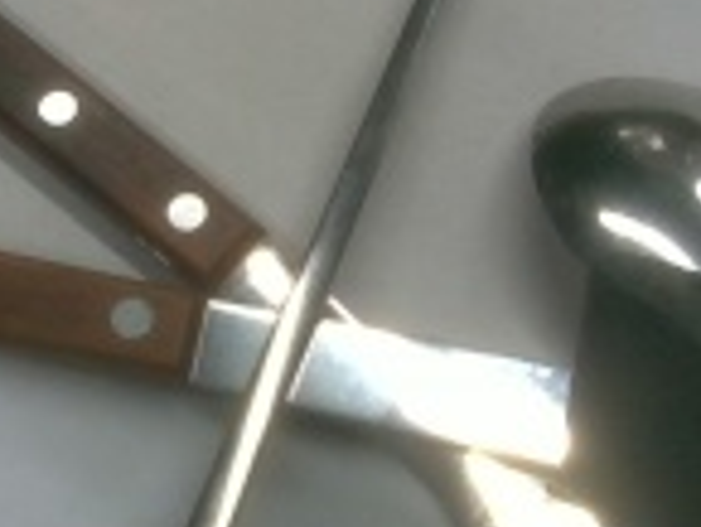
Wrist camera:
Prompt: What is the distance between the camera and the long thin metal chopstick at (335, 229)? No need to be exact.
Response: Relative to the camera, the long thin metal chopstick at (335, 229) sits at a depth of 0.16 m.

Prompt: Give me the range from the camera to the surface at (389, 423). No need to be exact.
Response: The camera is separated from the surface at (389, 423) by 0.15 m.

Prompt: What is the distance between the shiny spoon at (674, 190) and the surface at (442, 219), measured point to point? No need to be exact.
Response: The shiny spoon at (674, 190) and the surface at (442, 219) are 0.03 m apart.

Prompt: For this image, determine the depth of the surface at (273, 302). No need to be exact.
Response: The distance from the camera to the surface at (273, 302) is 0.15 m.

